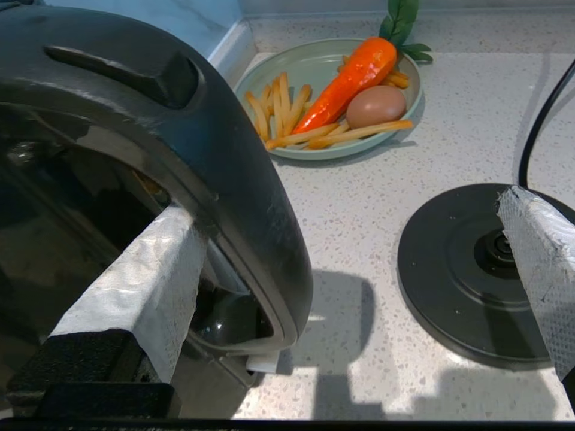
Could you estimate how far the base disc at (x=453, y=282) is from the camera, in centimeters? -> Roughly 24.6 centimeters.
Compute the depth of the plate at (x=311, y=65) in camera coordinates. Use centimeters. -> The depth is 45.3 centimeters.
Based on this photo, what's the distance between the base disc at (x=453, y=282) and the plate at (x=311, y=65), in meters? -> Around 0.313 meters, point to point.
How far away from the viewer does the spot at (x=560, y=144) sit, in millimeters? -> About 315 millimeters.
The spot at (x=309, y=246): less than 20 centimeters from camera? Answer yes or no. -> no
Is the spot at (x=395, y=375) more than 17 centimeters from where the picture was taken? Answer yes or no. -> yes
